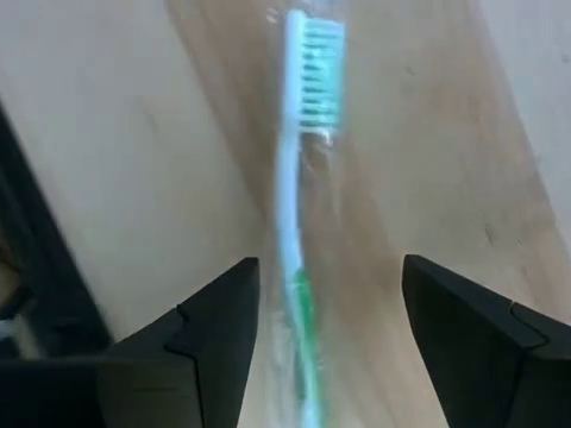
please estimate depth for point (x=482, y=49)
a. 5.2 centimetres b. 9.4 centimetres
b

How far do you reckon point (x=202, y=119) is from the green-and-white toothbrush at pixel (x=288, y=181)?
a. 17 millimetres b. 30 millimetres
b

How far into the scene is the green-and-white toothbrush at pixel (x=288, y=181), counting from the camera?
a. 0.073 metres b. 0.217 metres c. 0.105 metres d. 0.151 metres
c

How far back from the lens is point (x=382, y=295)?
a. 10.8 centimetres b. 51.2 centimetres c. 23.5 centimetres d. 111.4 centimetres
a

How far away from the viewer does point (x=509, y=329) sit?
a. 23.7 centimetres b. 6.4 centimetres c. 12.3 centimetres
b

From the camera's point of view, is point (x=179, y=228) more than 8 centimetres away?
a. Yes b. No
a

